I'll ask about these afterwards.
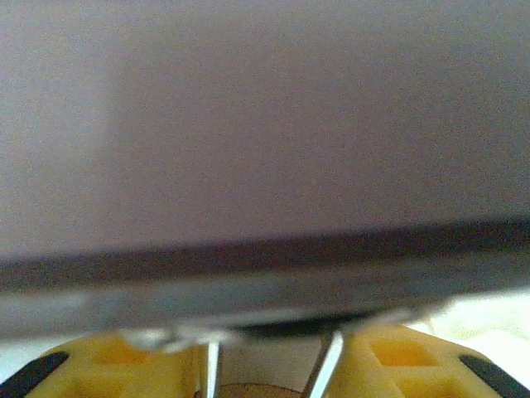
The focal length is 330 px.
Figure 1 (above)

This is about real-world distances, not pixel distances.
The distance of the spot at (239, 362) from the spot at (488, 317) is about 7.9 centimeters.
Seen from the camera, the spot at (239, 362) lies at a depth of 9.8 centimeters.
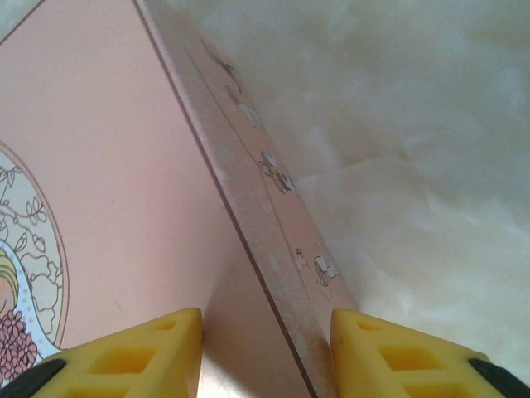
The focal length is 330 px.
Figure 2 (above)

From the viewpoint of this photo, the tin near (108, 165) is 10.6 centimeters away.
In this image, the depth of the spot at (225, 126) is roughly 11.5 centimeters.
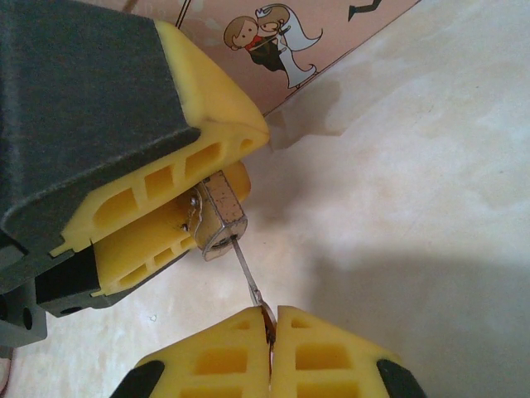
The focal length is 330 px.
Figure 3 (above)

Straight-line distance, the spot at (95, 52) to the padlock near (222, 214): 4.7 centimeters.
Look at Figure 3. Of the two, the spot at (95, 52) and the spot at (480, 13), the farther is the spot at (480, 13).
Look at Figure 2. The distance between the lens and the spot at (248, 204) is 9.8 centimeters.
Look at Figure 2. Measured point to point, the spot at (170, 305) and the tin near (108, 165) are 4.9 centimeters apart.
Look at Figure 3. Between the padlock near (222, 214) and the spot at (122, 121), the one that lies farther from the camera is the padlock near (222, 214).
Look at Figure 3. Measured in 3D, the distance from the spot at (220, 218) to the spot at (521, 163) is 7.3 centimeters.
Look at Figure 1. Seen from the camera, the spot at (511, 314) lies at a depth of 10.1 centimeters.
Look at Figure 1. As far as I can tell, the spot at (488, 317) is 10.0 centimeters from the camera.
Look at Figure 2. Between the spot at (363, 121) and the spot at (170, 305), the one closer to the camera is the spot at (170, 305).
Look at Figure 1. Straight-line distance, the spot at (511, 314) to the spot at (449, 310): 2.0 centimeters.
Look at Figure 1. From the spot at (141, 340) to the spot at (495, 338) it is 10.4 centimeters.
